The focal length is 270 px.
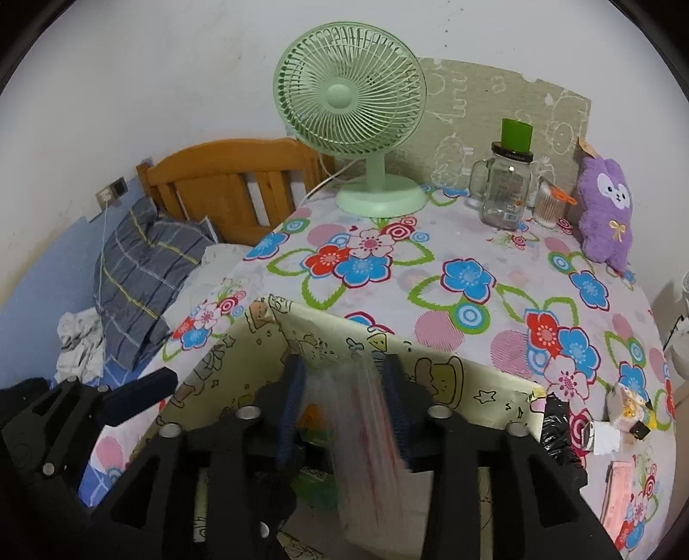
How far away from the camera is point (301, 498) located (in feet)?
0.505

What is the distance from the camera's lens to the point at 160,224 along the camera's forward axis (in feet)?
2.779

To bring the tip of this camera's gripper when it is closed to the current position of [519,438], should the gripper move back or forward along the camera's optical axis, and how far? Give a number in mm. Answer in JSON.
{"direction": "back", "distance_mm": 70}

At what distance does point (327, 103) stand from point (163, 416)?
369 mm

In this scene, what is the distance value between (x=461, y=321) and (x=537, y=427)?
0.180 meters

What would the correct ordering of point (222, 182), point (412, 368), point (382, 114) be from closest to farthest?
point (412, 368)
point (382, 114)
point (222, 182)

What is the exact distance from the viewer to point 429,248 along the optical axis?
0.365 m

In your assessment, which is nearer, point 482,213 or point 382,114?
point 382,114

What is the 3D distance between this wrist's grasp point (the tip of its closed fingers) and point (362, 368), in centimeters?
3.9

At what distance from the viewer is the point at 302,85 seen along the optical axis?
10.77 inches

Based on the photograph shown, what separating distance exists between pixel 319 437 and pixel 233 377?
73 millimetres

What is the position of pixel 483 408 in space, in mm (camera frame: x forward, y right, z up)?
(136, 87, -70)

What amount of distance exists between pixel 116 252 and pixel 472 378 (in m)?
1.155

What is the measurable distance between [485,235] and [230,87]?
72.5 centimetres

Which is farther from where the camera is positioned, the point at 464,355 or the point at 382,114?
the point at 382,114

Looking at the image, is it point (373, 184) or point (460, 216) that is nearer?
point (460, 216)

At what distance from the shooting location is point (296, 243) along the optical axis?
408 millimetres

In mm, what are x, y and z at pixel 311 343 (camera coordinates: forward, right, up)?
(185, -22, -34)

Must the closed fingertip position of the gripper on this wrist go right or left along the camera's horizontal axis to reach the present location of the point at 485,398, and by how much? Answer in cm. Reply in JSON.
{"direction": "right", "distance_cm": 8.3}

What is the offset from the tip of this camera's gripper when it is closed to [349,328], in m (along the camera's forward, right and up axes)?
(0.027, 0.003, 0.017)

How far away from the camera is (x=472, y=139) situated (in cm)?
42.0

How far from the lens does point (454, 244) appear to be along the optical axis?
367 millimetres

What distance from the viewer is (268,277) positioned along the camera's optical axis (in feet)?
1.166

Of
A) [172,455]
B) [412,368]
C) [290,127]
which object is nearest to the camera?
[172,455]

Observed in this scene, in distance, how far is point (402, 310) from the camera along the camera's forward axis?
0.953 feet

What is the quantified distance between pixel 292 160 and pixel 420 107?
0.394 metres

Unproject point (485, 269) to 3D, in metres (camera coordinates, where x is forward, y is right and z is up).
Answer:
(0.325, 0.196, 0.036)
